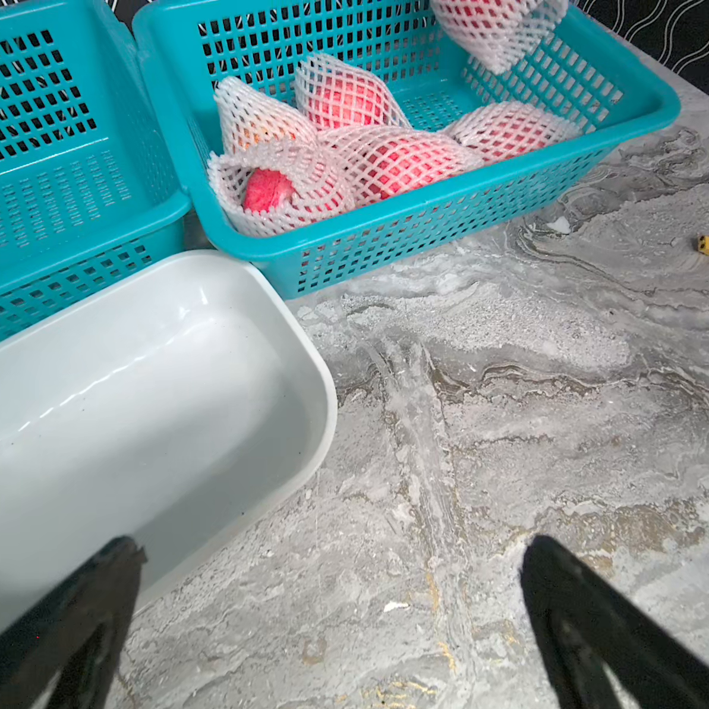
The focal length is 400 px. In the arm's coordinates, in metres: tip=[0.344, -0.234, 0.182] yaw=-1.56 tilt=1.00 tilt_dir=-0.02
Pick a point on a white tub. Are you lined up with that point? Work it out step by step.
White tub: pixel (316, 394)
Spot straight below the gripper: (325, 577)
Gap right in the picture ≈ -0.007 m
Gap up in the picture ≈ 0.086 m
Picture right, in the arm's axes = (cos(yaw), sin(yaw)) = (cos(-1.56), sin(-1.56)) = (0.011, -1.000)
Picture up, in the arm's axes = (-sin(yaw), cos(yaw)) = (1.000, 0.011)
Move = gap right × picture right + gap up × picture up = -0.007 × (0.011, -1.000) + 0.086 × (1.000, 0.011) = (0.086, 0.008) m
Target = tip + move = (0.344, -0.234) + (0.086, 0.008) = (0.430, -0.226) m
Length of the move = √(0.086² + 0.008²) = 0.086 m
Lined up (within 0.02 m)? 0.086 ≥ 0.02, so no
